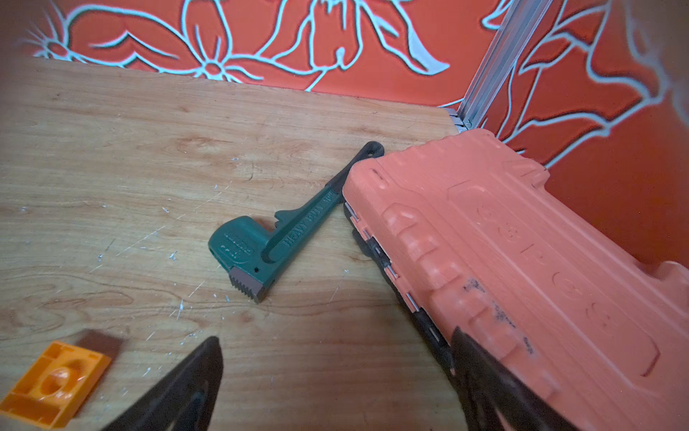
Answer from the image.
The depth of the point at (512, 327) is 13.9 centimetres.
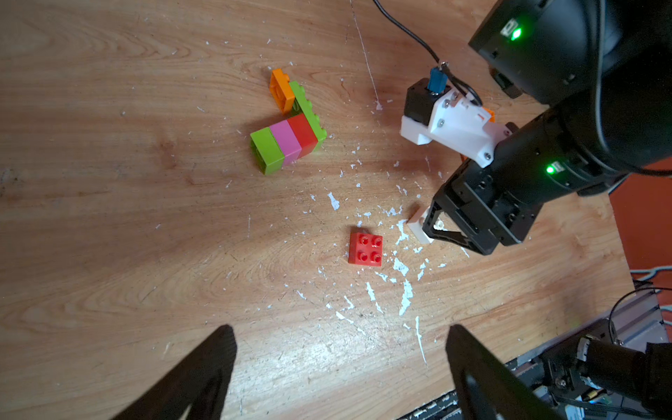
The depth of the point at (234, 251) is 22.5 centimetres.
